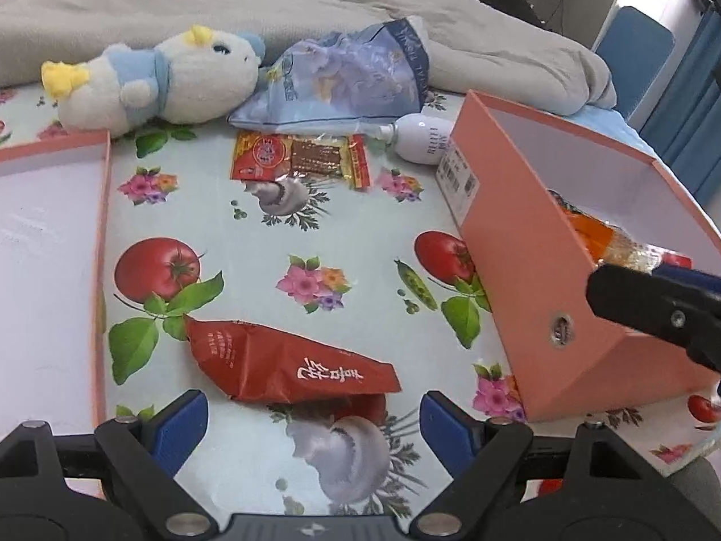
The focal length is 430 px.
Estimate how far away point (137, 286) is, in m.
0.300
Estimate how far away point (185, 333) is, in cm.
28.3
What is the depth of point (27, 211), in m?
0.322
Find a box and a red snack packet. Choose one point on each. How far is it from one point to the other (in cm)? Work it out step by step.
Box: pixel (572, 361), depth ≈ 24.2 cm
Red snack packet: pixel (260, 363), depth ≈ 26.1 cm
Gap across the image ≈ 20.4 cm
Depth gap = 26.1 − 24.2 = 1.9 cm
Total distance = √(gap across the image² + depth gap²) = √(20.4² + 1.9²) = 20.5 cm
